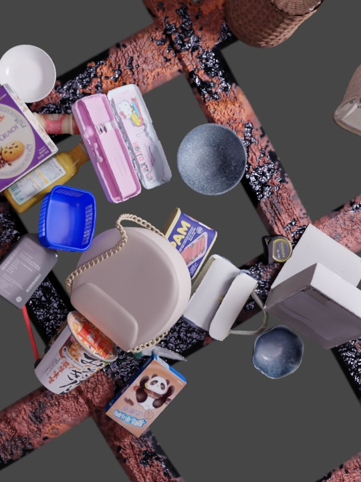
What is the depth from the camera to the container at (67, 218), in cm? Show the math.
Edge pixels: (66, 185), (66, 251)
Physical size across the view: about 12.1 cm
Apparent size = 251 - 185 = 66 px
Focal length: about 610 px
Depth = focal length * physical size / apparent size = 610 * 12.1 / 66 = 111.8 cm
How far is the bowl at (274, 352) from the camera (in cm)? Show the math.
Edge pixels: (278, 325), (278, 378)
Physical size across the view: about 11.0 cm
Apparent size = 378 - 325 = 53 px
Depth = focal length * physical size / apparent size = 610 * 11.0 / 53 = 126.6 cm
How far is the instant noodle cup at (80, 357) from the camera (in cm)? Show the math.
Edge pixels: (97, 328), (46, 388)
Physical size across the view: about 14.9 cm
Apparent size = sqrt((97 - 46)^2 + (388 - 328)^2) = 79 px
Depth = focal length * physical size / apparent size = 610 * 14.9 / 79 = 115.1 cm
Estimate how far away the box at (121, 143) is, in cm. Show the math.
Edge pixels: (94, 93), (135, 196)
Physical size across the view: about 20.9 cm
Apparent size = sqrt((135 - 94)^2 + (196 - 93)^2) = 111 px
Depth = focal length * physical size / apparent size = 610 * 20.9 / 111 = 114.9 cm
